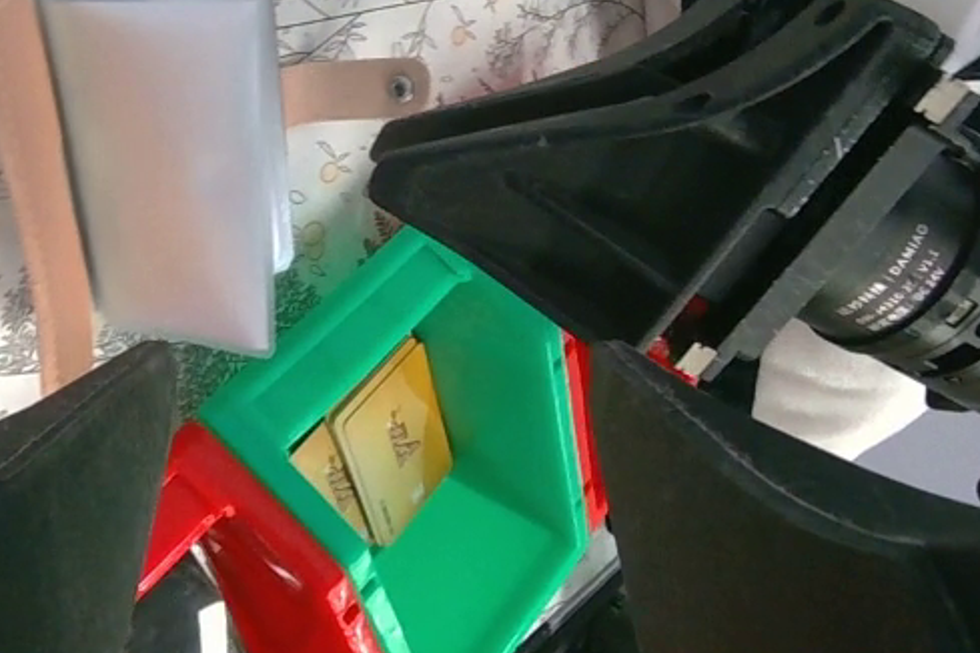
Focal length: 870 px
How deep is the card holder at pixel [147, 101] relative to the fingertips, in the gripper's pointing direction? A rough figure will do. Roughly 0.09 metres ahead of the tips.
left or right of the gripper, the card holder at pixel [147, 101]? Hmm, left.
